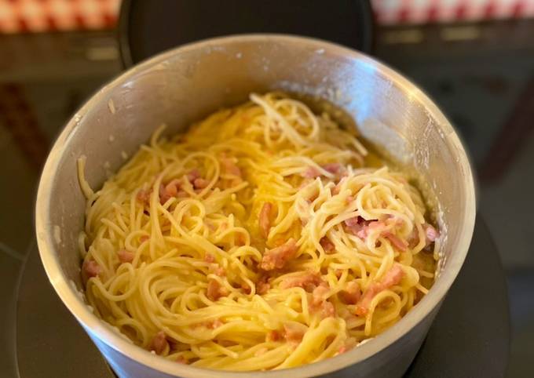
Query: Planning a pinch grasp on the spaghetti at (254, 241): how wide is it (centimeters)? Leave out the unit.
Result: 18.3
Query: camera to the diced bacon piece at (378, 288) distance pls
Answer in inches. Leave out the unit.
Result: 18.4
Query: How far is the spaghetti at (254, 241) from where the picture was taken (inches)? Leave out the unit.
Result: 19.9
